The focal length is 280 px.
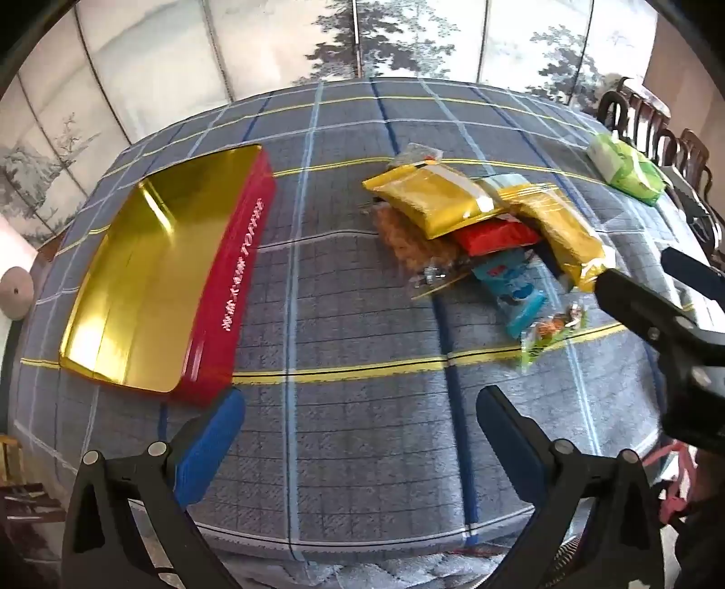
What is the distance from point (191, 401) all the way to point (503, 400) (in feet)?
0.520

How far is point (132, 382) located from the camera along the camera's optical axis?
0.560ft

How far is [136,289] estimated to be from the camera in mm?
214

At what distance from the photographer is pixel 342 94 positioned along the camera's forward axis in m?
0.388

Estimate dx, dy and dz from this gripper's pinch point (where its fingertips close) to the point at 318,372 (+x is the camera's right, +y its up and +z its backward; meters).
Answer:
(-0.027, -0.006, -0.041)

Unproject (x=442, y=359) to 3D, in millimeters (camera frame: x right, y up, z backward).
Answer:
(51, -33, -168)

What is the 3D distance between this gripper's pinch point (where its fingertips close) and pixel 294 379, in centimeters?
5.9

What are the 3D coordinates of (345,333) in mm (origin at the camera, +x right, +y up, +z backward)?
(-11, -16, -182)

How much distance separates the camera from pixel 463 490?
12.8cm

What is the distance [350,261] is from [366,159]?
143 millimetres

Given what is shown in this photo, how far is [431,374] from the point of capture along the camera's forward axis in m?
0.165

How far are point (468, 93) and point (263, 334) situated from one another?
56.0 centimetres

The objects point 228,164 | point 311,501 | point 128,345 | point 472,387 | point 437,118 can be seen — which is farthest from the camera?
point 437,118

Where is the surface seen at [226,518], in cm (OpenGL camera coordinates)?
(-8.5, -13.3, -12.3)

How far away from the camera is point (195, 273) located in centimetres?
21.6

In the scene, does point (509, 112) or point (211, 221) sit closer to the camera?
point (211, 221)

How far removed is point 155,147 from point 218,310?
0.533 meters

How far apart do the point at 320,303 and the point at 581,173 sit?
15.74 inches

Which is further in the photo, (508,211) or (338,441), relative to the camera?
(508,211)

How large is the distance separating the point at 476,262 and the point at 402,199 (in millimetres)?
68

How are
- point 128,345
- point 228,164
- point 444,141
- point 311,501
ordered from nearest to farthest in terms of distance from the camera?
point 311,501 → point 128,345 → point 228,164 → point 444,141

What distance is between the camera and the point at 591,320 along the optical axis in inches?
6.84

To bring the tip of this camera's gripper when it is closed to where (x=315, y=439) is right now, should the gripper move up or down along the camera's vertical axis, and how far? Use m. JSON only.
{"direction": "down", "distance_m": 0.043}

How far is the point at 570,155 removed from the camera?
29.5 cm

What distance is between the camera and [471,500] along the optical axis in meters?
0.124

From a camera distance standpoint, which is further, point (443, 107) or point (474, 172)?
point (443, 107)

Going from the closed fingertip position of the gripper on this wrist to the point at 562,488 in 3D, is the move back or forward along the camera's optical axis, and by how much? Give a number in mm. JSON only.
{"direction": "back", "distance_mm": 85}
